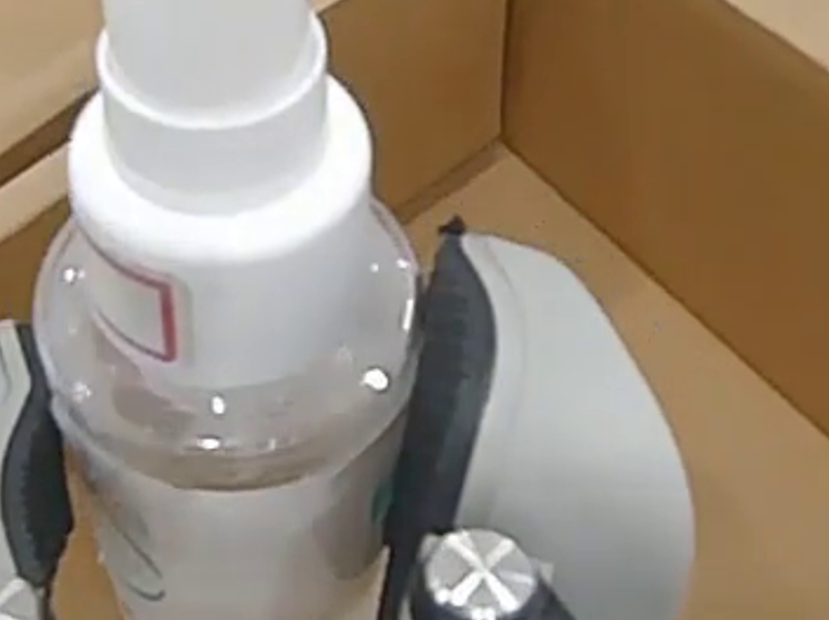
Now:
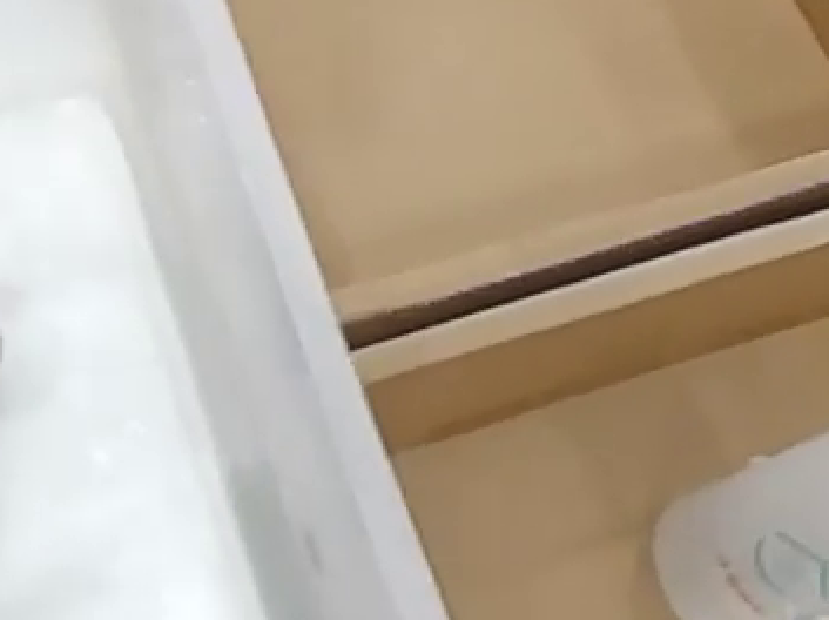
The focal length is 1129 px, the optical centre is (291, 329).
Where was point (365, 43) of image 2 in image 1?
out of view
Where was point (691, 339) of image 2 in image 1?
hidden
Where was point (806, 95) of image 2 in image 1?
out of view
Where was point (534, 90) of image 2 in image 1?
out of view
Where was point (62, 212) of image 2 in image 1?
out of view
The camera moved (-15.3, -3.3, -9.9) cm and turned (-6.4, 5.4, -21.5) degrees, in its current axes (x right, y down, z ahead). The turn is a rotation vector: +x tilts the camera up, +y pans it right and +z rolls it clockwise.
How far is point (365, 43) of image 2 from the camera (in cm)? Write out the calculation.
Match in image 1: out of view, so can't triangulate
Estimated depth ≈ 33.9 cm
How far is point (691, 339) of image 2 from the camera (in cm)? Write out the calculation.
Match in image 1: hidden, so can't triangulate
Estimated depth ≈ 29.6 cm
